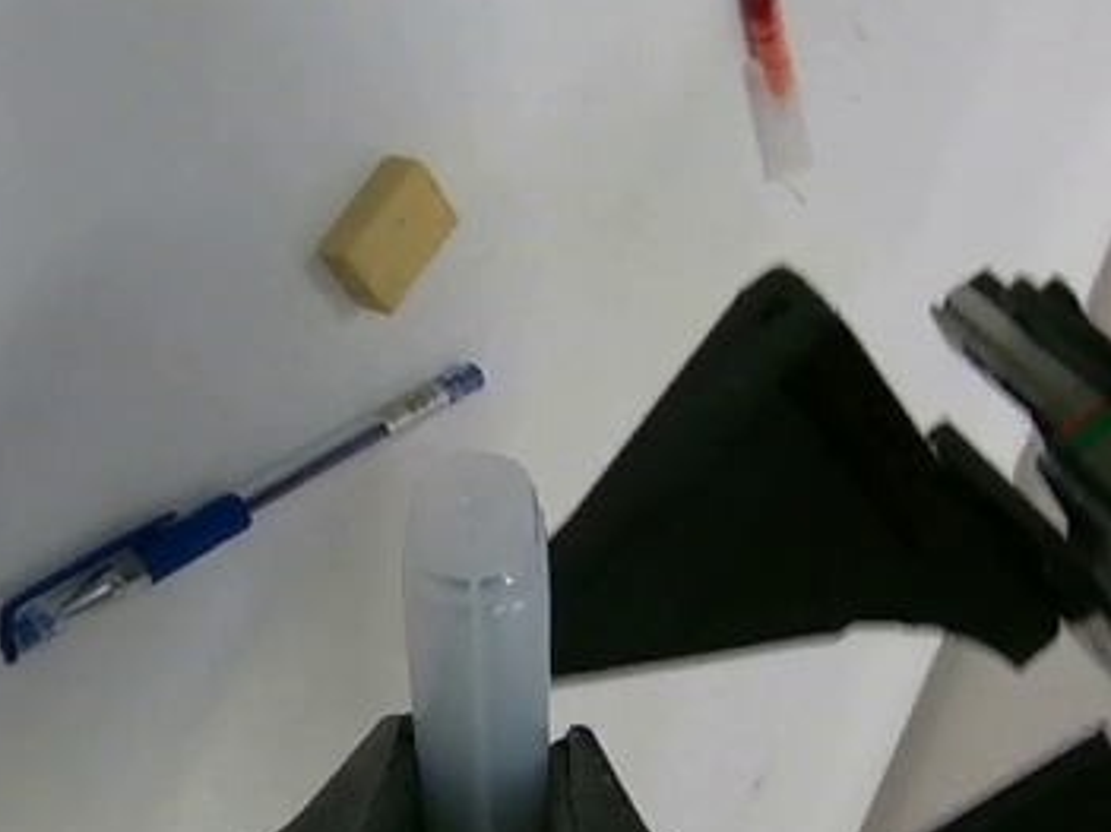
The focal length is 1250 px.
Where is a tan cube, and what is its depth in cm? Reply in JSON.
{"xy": [384, 242], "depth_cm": 30.3}
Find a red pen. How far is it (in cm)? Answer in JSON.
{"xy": [770, 61], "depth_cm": 40.9}
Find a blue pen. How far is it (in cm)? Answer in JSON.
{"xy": [172, 542], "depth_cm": 28.8}
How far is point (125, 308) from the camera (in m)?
0.268
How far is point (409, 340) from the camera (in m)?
0.332
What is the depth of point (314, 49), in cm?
28.4
